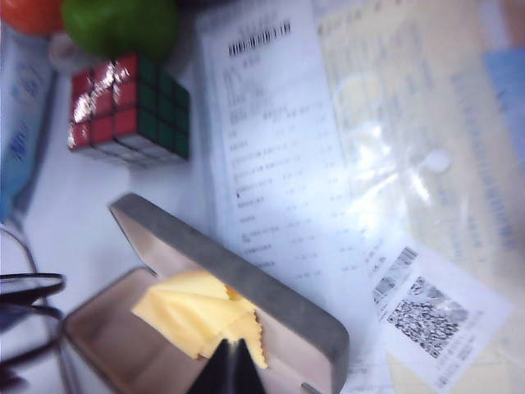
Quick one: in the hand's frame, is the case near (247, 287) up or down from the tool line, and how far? 0.05 meters down
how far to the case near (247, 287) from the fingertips about 0.09 meters
